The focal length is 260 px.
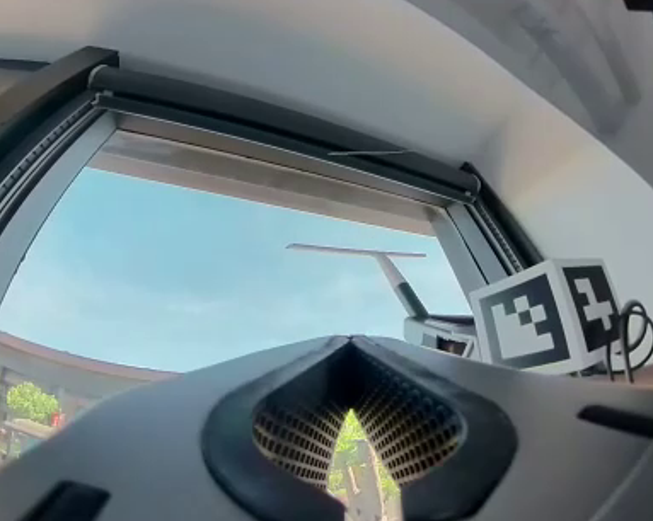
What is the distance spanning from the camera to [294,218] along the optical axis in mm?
512

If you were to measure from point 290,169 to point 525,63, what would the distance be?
25.62 inches

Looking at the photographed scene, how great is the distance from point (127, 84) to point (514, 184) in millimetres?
792

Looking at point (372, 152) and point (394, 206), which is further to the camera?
point (394, 206)

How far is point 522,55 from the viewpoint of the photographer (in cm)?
41.6

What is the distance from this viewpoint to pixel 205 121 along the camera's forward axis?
1.085 feet

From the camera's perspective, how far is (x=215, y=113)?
0.337m

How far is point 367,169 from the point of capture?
0.437 m

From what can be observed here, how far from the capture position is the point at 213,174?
453 mm

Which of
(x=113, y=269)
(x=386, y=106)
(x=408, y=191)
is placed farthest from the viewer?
(x=408, y=191)

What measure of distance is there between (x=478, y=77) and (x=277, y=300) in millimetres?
618

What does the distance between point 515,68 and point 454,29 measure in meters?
0.209

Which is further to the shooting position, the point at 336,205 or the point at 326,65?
the point at 336,205

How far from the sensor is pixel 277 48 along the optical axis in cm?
35.5

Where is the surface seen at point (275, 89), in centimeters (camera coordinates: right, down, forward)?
(-10.3, -32.1, 41.9)

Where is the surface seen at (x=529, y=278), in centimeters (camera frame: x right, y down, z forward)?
(12.2, 1.5, 13.1)

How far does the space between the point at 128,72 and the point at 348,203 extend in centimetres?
49.8

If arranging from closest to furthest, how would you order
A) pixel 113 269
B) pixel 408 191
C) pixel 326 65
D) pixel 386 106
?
1. pixel 113 269
2. pixel 326 65
3. pixel 386 106
4. pixel 408 191

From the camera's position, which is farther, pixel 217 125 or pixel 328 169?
pixel 328 169

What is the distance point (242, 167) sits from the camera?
47.5 cm

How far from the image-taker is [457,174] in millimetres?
541

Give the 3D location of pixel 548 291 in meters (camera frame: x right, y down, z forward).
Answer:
(0.126, 0.023, 0.119)

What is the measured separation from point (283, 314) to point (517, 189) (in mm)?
578
